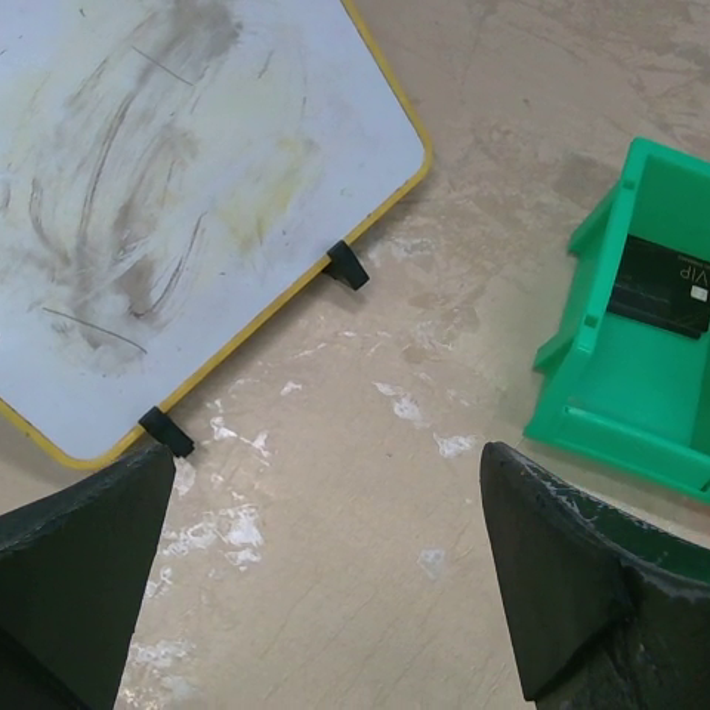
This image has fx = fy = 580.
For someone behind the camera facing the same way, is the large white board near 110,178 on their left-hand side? yes
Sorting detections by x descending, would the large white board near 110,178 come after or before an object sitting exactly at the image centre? after
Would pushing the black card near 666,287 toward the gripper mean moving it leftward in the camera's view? yes
